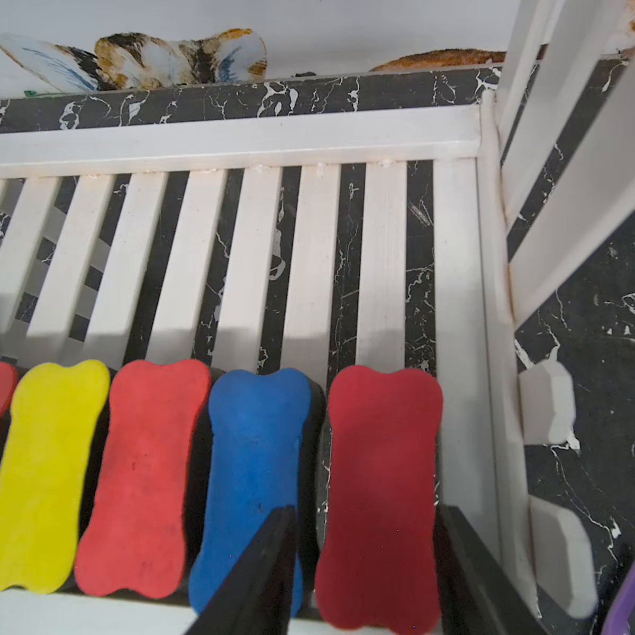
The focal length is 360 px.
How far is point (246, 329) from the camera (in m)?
0.156
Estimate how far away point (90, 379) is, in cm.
13.3
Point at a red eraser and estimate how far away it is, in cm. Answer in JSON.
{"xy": [376, 578], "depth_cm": 10.4}
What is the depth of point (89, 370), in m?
0.135
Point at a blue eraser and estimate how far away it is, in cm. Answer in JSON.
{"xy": [263, 408], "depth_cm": 12.1}
